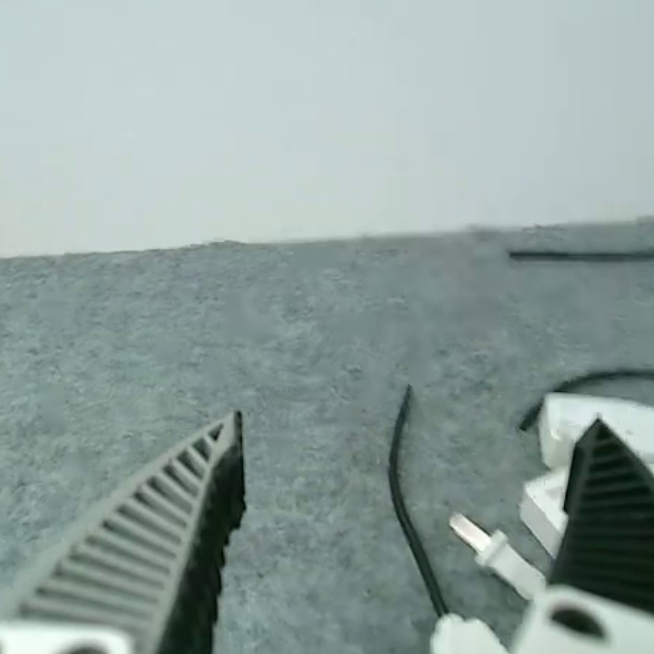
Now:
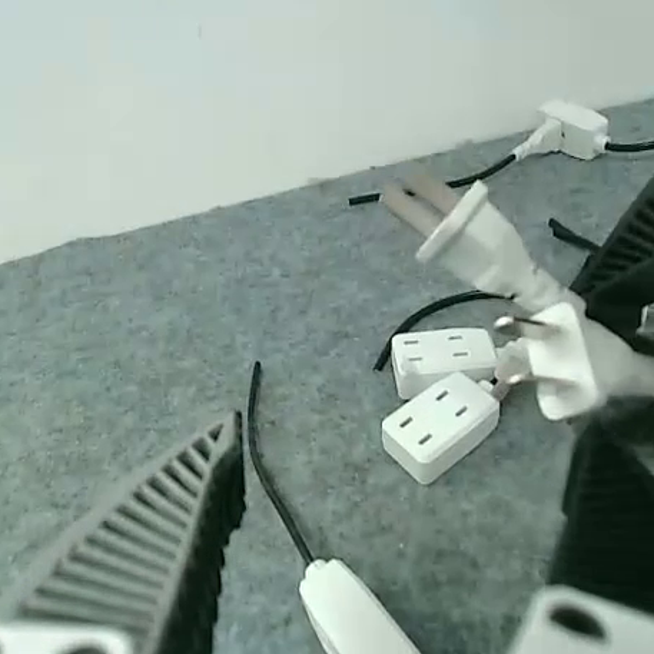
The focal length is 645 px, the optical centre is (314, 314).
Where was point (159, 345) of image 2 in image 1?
[286, 357]
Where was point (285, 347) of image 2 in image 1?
[419, 385]
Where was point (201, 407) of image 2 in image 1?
[318, 426]
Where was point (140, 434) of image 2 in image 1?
[251, 440]
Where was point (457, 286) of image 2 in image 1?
[625, 360]
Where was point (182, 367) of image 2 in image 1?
[305, 382]
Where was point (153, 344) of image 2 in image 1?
[280, 354]
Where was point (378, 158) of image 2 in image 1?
[544, 216]
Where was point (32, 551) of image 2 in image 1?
hidden
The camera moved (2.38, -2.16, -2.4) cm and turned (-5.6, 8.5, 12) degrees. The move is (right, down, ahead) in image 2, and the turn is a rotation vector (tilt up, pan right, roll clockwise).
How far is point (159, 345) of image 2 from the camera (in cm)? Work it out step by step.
Match in image 1: (286, 357)
Lens distortion: small
Corrected for the turn = (286, 357) rotated by (5.6, -8.5, -12) degrees = (193, 309)
Parallax in y = 309 − 345 = -36 px
Pixels from centre = 309 − 314 = -5 px
Depth = (focal length × move down − pixels from centre × move ahead) ÷ parallax = (645 × (-2.16) − (-5) × (-2.4)) ÷ (-36) = (-1393.2 − 12) ÷ (-36) = -1405.2 ÷ (-36) = 39.0 cm
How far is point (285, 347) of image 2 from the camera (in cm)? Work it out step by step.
Match in image 1: (419, 385)
Lens distortion: small
Corrected for the turn = (419, 385) rotated by (5.6, -8.5, -12) degrees = (328, 308)
Parallax in x = 328 − 285 = 43 px
Pixels from centre = 328 − 314 = 14 px
Depth = (focal length × move right − pixels from centre × move ahead) ÷ parallax = (645 × 2.38 − 14 × (-2.4)) ÷ 43 = (1535.1 − (-33.6)) ÷ 43 = 1568.7 ÷ 43 = 36.5 cm
